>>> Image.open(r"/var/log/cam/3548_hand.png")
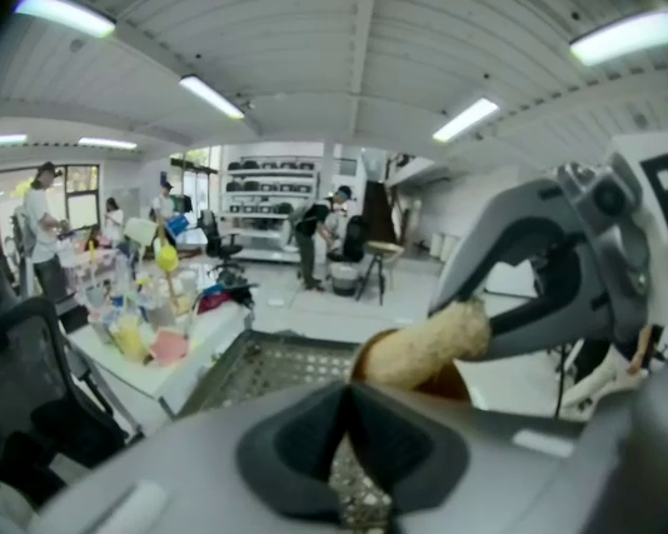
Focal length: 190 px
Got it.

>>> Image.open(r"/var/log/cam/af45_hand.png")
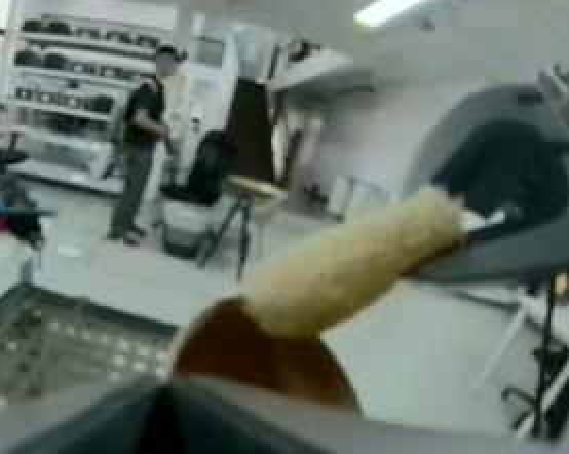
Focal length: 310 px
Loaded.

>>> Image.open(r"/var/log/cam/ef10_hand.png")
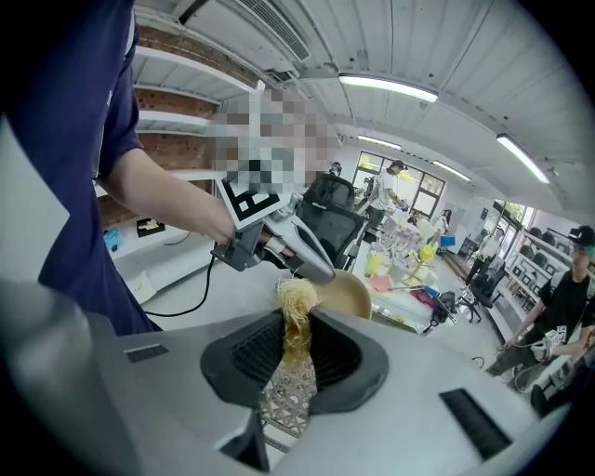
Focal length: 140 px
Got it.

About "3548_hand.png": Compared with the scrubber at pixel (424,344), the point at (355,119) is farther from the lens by 2.71 m.
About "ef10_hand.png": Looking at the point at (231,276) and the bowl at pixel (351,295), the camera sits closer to the bowl at pixel (351,295).
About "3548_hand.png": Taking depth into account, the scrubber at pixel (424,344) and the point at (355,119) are 3.73 m apart.
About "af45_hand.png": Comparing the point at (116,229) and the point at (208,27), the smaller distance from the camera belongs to the point at (116,229).
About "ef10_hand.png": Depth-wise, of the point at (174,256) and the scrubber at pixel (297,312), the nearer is the scrubber at pixel (297,312).
